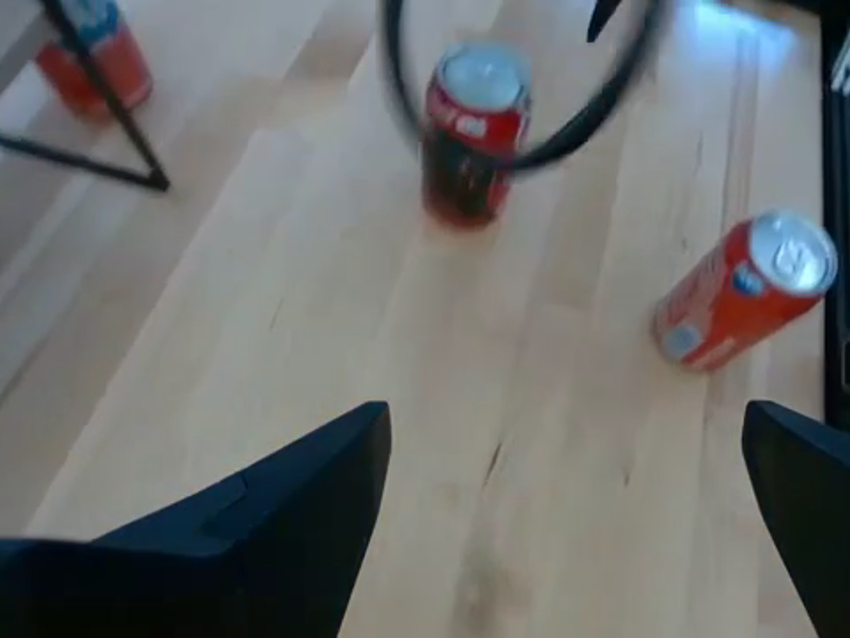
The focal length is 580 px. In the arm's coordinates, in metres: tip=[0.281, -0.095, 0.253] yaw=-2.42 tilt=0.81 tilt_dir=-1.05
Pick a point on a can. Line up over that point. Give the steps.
Can: pixel (760, 280)
Where the gripper would land: (435, 541)
Gap right in the image ≈ 0.160 m
Gap up in the image ≈ 0.127 m
Image right, in the arm's axes = (cos(yaw), sin(yaw)) = (cos(-2.42), sin(-2.42)) = (-0.751, -0.661)
Image up, in the arm's axes = (-sin(yaw), cos(yaw)) = (0.661, -0.751)
Move = gap right × image right + gap up × image up = 0.160 × (-0.751, -0.661) + 0.127 × (0.661, -0.751) = (-0.036, -0.201) m
Goal = tip + move = (0.281, -0.095) + (-0.036, -0.201) = (0.245, -0.296) m
Length of the move = √((-0.036)² + (-0.201)²) = 0.204 m
Lined up already (within 0.02 m)? 0.204 ≥ 0.02, so no
